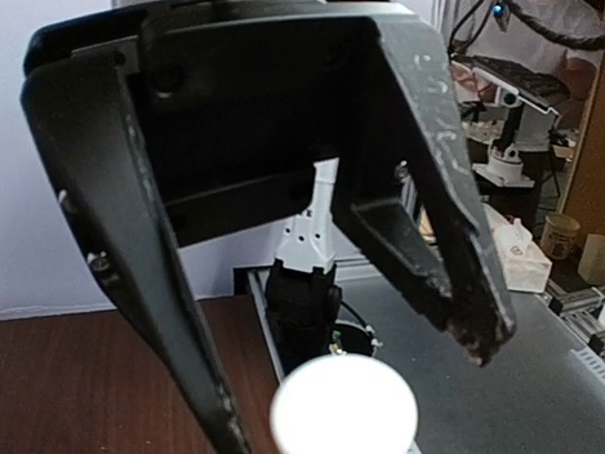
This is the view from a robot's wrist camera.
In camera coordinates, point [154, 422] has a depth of 46 centimeters.
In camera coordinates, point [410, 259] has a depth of 11 centimeters.
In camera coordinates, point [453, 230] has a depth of 8 centimeters.
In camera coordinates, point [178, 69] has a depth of 9 centimeters.
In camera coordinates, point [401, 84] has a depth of 9 centimeters.
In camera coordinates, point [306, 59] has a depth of 10 centimeters.
